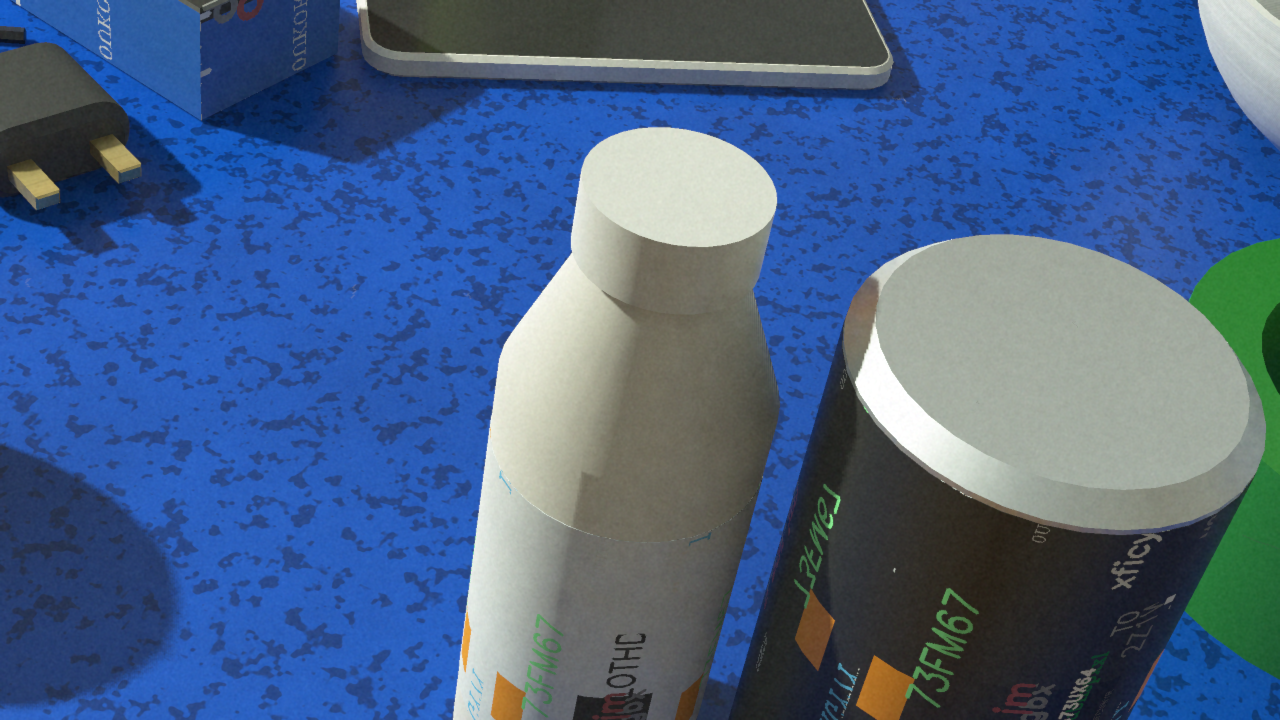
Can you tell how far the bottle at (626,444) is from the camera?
285 mm.

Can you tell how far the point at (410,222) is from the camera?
477 mm.

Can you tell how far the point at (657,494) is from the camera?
289 mm.

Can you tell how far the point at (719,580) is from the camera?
314 mm.

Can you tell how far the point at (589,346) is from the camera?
282 mm.

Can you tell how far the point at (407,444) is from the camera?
417 mm.

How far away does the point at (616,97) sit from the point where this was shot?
535 mm.

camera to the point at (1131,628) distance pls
277 mm.

